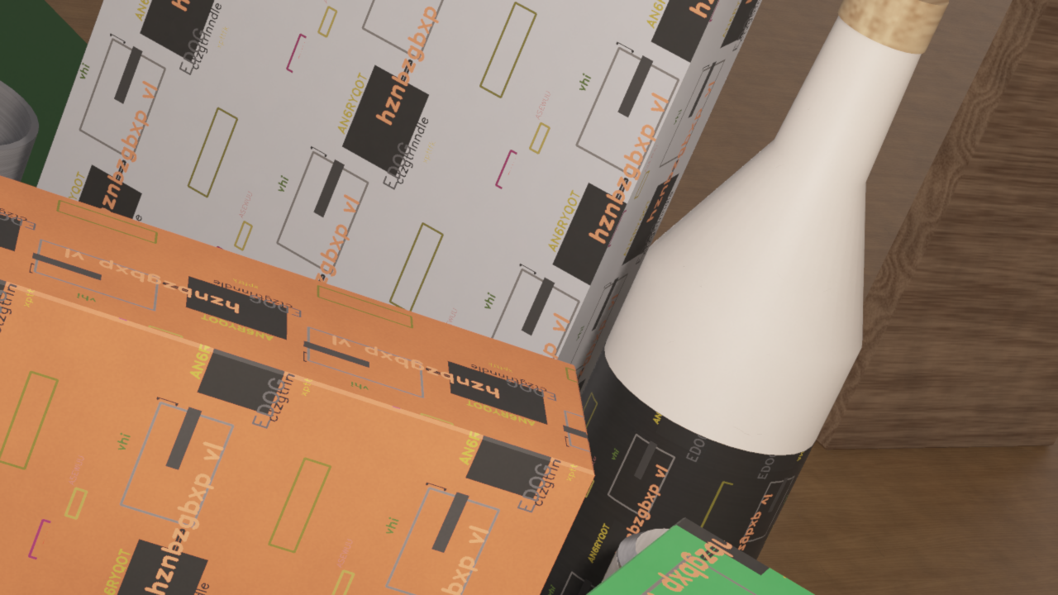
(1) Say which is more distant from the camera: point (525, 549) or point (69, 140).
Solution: point (69, 140)
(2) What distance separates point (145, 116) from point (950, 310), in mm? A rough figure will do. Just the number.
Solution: 2457
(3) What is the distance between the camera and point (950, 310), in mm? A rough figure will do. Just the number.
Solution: 3380
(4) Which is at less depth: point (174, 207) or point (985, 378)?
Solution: point (174, 207)
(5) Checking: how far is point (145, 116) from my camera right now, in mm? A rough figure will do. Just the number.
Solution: 1005
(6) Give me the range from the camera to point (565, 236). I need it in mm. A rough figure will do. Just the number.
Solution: 954
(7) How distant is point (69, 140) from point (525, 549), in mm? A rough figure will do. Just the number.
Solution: 356
